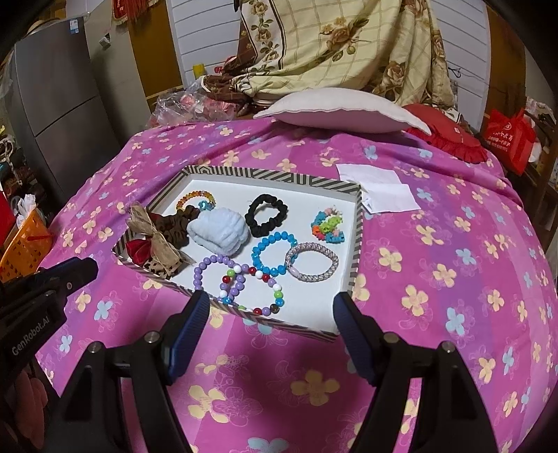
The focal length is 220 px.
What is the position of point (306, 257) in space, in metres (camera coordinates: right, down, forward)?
(0.046, 0.024, 0.266)

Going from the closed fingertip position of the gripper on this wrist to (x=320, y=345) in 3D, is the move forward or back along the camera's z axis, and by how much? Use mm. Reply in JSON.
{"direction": "forward", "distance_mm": 65}

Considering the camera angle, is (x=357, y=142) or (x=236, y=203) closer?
(x=236, y=203)

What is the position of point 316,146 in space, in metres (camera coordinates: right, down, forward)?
(0.112, -0.217, 0.464)

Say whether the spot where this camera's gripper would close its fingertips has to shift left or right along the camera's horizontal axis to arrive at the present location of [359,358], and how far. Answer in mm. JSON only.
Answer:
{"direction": "right", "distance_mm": 37}

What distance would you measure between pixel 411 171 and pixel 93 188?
89.3 cm

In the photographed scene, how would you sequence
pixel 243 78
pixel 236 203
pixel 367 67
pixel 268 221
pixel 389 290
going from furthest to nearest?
pixel 243 78, pixel 367 67, pixel 236 203, pixel 268 221, pixel 389 290

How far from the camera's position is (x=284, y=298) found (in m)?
0.234

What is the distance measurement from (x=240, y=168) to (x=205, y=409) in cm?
35.5

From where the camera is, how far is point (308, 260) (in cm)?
26.3

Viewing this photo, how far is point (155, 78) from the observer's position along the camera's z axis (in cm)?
92.2

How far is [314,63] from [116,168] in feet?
2.821

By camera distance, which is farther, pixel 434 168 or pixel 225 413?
pixel 434 168

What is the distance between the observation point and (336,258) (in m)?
0.252

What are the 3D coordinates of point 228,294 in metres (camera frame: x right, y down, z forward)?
(-0.046, 0.064, 0.236)

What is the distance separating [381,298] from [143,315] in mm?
298

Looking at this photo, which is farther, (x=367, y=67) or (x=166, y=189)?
(x=367, y=67)

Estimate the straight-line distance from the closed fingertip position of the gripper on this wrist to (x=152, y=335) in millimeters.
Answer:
75

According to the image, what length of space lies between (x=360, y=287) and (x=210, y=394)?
0.203 metres

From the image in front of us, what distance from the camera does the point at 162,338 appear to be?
7.3 cm

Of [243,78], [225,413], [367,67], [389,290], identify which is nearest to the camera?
[225,413]

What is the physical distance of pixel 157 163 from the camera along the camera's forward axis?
52.1cm

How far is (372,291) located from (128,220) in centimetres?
34.6

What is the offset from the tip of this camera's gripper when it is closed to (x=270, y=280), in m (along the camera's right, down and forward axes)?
(0.000, 0.012, 0.113)

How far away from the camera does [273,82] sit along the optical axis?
0.663 meters

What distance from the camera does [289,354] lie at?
0.192 metres

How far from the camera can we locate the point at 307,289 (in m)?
0.238
